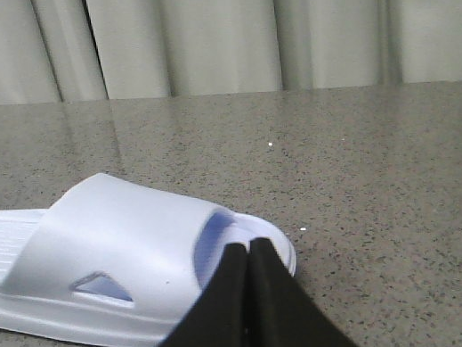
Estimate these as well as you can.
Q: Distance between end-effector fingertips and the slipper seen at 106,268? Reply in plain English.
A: The slipper seen at 106,268 sits 11.4 centimetres from the gripper's fingertips.
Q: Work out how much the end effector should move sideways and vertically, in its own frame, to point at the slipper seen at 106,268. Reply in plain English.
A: The in-plane displacement from the gripper axis to the slipper seen at 106,268 amounts to 6.7 centimetres left and 5.2 centimetres down.
